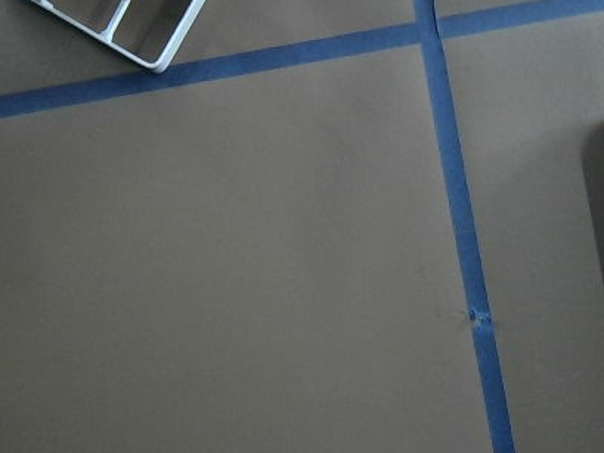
- From where this photo was taken, how far away is point 362,201? Use a full sentence.
- Point 362,201 sits 0.312 meters from the camera.
- Point 22,216 is how far from the camera? Use a full sentence.
- From the look of it, point 22,216 is 0.307 meters from the camera.
- At what distance from the camera does point 429,8 appear? Use a full sentence.
- The depth of point 429,8 is 0.310 meters.
- the depth at point 241,272? Use a full sentence.
- The photo places point 241,272 at a depth of 0.311 meters.
